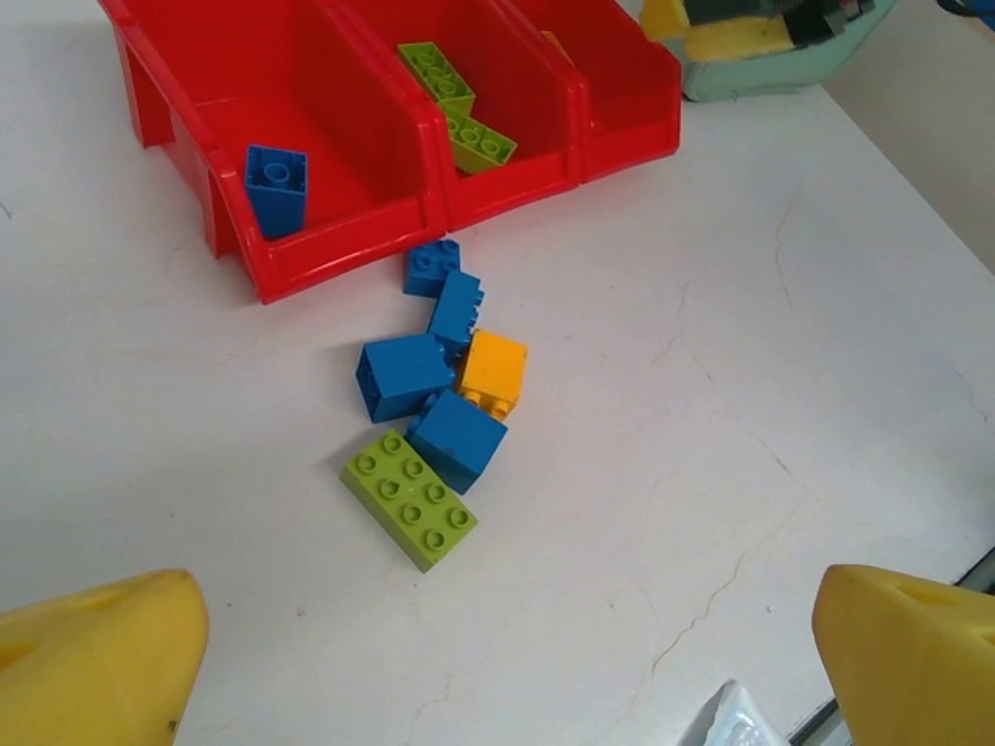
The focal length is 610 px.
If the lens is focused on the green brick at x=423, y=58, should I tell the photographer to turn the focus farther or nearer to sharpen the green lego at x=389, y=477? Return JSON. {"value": "nearer"}
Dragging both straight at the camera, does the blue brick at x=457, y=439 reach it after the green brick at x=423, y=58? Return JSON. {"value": "no"}
